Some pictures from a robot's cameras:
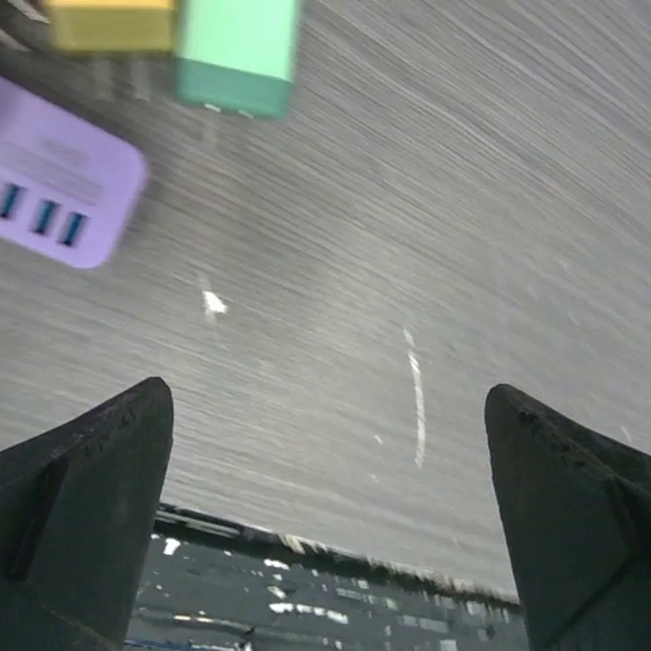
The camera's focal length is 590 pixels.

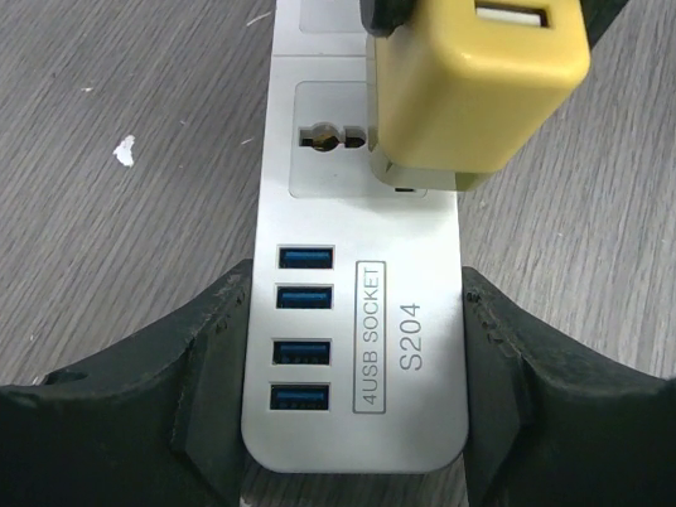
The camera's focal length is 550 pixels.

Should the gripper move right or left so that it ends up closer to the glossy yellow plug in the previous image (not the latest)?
Left.
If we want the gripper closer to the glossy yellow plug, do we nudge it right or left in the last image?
Right.
